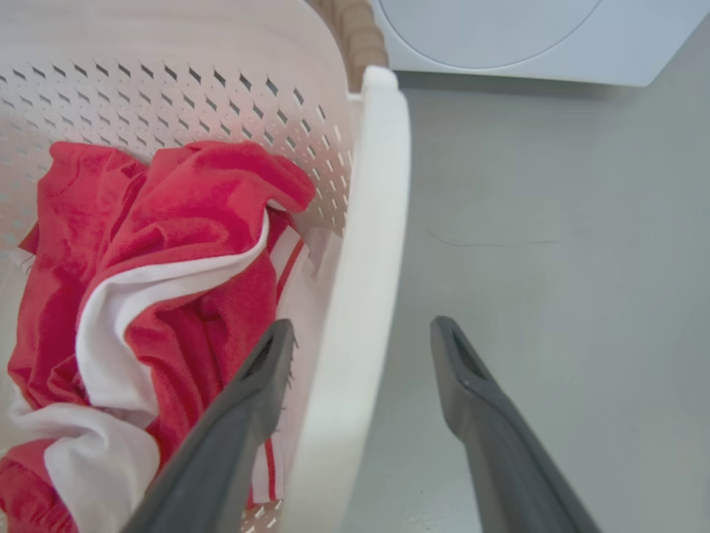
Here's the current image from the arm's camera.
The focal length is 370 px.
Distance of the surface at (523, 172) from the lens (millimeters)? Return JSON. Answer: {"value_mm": 232}
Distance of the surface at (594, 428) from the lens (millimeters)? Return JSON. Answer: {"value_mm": 181}
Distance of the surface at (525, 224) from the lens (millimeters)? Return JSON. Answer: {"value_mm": 221}
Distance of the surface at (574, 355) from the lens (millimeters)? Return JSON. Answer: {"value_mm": 194}
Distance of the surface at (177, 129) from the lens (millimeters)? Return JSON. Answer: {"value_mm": 195}
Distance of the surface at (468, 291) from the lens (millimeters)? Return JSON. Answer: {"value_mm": 213}
